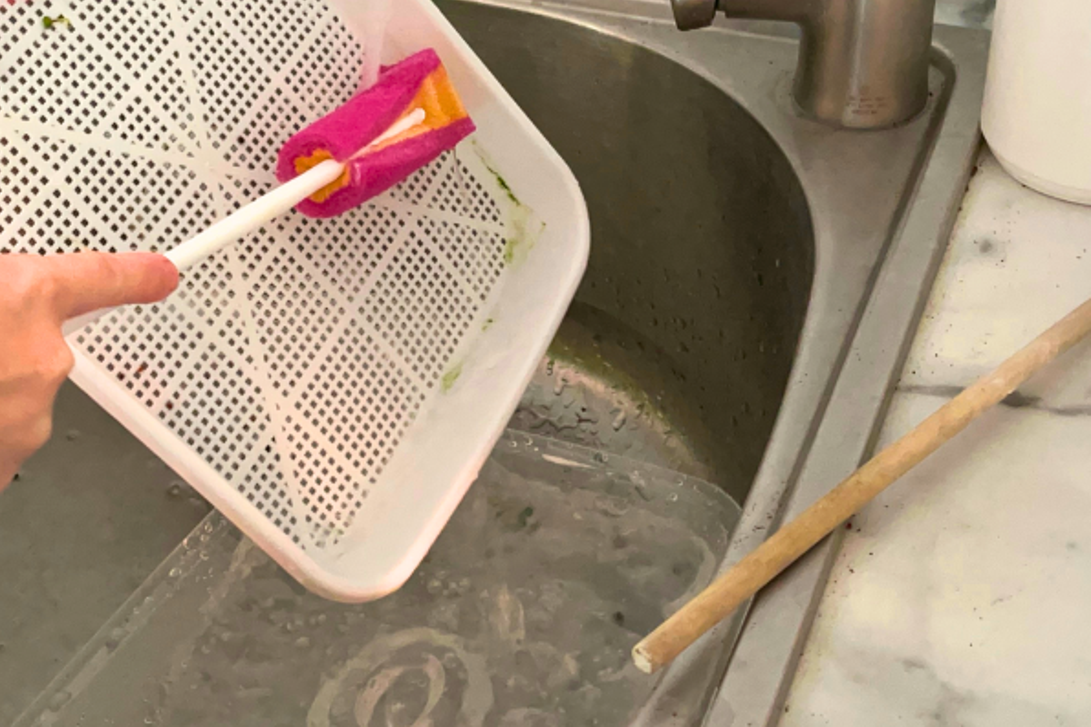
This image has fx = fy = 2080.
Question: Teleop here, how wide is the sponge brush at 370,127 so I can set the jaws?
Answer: Around 40 mm

